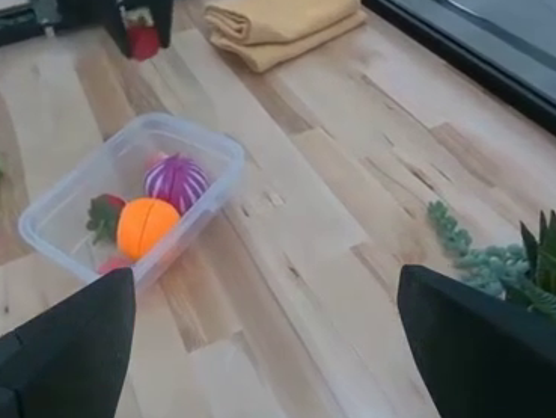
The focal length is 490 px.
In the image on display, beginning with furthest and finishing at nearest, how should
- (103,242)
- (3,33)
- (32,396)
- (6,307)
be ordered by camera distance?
(3,33)
(103,242)
(6,307)
(32,396)

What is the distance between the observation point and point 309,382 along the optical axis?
339mm

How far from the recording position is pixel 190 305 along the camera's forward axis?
0.379 meters

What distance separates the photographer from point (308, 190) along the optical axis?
0.459m

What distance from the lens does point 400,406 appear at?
330 millimetres

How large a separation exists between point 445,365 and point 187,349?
287 millimetres

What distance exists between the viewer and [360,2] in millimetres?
697

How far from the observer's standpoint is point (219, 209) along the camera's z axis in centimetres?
44.5

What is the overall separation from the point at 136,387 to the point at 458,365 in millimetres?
295

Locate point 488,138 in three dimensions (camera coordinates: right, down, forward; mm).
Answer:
(205, -70, 507)

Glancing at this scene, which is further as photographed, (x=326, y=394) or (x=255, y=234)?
(x=255, y=234)

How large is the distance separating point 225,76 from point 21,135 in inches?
9.68

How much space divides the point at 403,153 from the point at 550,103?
15.9 centimetres

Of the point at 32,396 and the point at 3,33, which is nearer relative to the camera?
the point at 32,396

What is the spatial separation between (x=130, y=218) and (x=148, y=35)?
0.153m

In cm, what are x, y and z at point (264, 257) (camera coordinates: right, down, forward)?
(-1.3, 4.0, 40.9)

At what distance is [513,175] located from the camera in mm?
471

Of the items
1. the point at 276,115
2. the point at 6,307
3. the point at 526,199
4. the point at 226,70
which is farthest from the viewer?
the point at 226,70

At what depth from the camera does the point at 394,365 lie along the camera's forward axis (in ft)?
1.145

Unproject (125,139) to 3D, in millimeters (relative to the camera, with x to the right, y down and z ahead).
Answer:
(-141, -64, 438)

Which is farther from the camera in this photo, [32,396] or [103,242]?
[103,242]

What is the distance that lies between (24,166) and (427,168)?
1.323 feet

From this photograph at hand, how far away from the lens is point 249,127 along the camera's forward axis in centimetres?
52.2
